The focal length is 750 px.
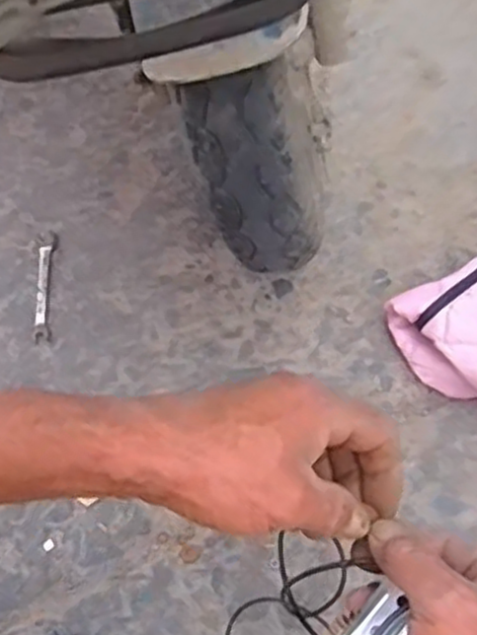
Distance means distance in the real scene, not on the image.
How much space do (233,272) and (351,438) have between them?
1.338 ft

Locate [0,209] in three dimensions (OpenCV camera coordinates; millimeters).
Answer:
(-241, -107, 779)

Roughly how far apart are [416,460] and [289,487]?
0.357 m

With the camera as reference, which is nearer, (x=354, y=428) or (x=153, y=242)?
(x=354, y=428)

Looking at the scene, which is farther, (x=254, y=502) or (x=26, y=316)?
(x=26, y=316)

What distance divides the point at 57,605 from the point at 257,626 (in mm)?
165

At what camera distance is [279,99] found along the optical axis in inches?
19.17

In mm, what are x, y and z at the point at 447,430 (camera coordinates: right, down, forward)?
(185, 100, 655)

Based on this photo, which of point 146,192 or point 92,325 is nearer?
point 92,325

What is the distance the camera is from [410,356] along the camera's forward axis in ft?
2.214

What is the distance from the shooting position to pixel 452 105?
0.840 meters

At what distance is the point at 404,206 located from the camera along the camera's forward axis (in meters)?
0.778

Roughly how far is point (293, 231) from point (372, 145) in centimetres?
30.0

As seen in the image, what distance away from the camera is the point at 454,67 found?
0.859 m

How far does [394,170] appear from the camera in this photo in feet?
2.619

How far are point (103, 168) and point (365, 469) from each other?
21.23 inches

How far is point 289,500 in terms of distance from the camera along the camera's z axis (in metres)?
0.314

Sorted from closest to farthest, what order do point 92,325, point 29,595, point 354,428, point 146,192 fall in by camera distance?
point 354,428 → point 29,595 → point 92,325 → point 146,192

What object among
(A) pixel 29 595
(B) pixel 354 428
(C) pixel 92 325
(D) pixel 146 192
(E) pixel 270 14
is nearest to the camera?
(E) pixel 270 14

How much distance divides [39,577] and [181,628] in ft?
0.415

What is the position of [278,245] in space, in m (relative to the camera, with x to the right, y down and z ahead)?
(0.029, -0.051, 0.559)

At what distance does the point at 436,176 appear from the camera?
80.0 centimetres

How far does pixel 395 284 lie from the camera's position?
729mm
